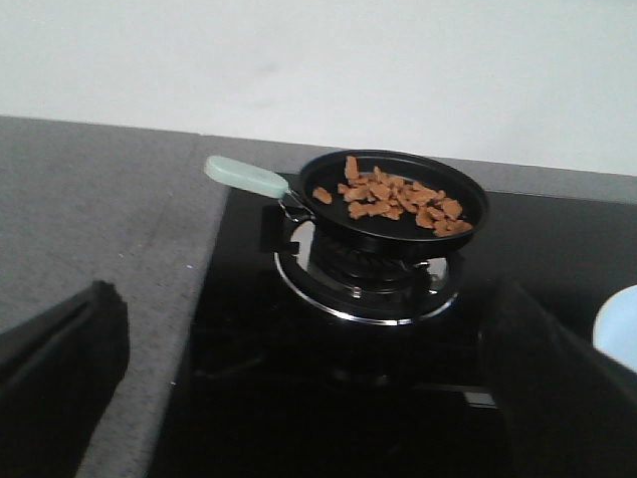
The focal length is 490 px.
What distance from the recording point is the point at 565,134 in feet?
2.293

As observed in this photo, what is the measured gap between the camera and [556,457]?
0.080 metres

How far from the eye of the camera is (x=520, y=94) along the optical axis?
2.168ft

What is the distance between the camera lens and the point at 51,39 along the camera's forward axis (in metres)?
0.605

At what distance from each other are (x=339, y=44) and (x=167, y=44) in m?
0.216

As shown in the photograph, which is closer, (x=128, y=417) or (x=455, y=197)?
(x=128, y=417)

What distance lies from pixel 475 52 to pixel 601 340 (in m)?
0.416

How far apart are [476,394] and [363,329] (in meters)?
0.095

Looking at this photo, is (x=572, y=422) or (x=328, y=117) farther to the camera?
(x=328, y=117)

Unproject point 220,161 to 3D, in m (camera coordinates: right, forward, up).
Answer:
(-0.072, 0.361, 0.057)

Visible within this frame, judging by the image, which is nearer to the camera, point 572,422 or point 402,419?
point 572,422

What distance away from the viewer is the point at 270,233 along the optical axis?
17.07 inches

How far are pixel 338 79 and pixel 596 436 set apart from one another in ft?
2.032

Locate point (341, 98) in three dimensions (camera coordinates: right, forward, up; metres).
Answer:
(0.031, 0.659, 0.190)

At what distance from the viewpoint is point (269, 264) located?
45.9 cm

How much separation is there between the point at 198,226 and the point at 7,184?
0.211 metres

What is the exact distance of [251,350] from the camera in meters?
0.371

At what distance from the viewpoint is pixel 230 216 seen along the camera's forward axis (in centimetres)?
51.8

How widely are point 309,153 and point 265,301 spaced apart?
1.025 ft

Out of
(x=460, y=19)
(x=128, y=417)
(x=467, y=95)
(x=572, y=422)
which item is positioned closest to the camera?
(x=572, y=422)

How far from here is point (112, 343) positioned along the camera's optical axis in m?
0.091

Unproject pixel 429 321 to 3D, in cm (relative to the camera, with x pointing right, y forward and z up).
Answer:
(9.4, 42.0, -7.0)

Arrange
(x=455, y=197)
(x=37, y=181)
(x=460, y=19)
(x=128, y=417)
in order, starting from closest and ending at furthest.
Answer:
(x=128, y=417)
(x=455, y=197)
(x=37, y=181)
(x=460, y=19)
